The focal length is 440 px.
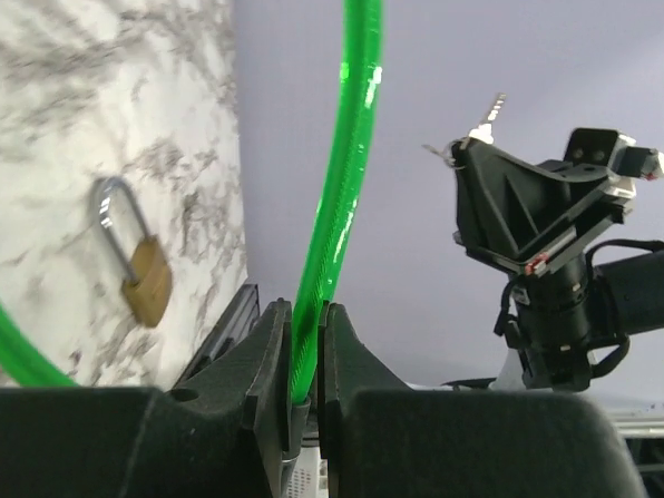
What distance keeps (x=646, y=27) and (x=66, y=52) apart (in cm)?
85.1

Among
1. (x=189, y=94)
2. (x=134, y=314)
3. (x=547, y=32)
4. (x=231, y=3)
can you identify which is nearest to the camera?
(x=134, y=314)

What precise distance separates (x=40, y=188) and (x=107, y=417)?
23.0 cm

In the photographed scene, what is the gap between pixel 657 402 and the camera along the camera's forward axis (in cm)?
85.3

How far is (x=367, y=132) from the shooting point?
0.442ft

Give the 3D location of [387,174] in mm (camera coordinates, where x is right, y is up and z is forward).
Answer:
(96, 130, 769)

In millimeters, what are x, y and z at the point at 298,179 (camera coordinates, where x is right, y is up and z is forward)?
(-59, 120, 767)

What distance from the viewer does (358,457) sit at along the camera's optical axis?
31 mm

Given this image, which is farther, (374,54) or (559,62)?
(559,62)

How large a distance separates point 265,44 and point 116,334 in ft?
1.913

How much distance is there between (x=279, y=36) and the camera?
718 mm

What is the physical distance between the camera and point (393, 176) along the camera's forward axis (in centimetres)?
77.1

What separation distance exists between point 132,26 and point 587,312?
413 millimetres

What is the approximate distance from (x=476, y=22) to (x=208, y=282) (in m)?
0.595

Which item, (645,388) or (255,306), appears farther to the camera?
(645,388)

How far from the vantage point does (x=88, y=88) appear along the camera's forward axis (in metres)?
0.263

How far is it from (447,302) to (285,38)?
545mm

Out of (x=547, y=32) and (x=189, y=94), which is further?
(x=547, y=32)

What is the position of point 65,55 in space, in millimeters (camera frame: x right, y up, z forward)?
(-148, 108, 241)

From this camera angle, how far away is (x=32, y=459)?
0.098 ft

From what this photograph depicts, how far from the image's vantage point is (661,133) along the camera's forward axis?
29.80 inches

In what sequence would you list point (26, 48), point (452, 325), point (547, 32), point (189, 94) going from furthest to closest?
1. point (452, 325)
2. point (547, 32)
3. point (189, 94)
4. point (26, 48)

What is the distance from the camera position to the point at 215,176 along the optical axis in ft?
1.852
